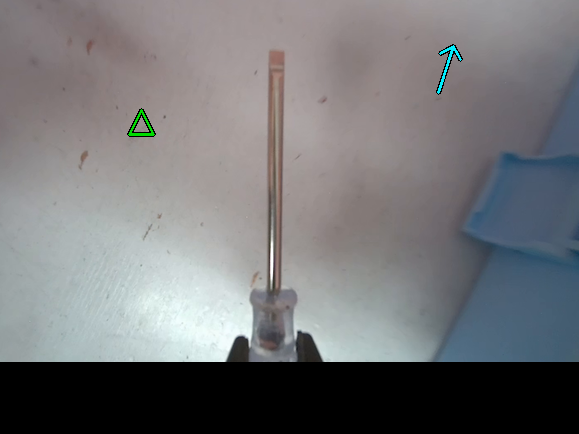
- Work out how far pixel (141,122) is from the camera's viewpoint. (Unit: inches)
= 6.4
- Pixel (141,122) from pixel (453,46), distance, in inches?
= 7.5
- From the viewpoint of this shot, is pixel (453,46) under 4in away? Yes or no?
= No
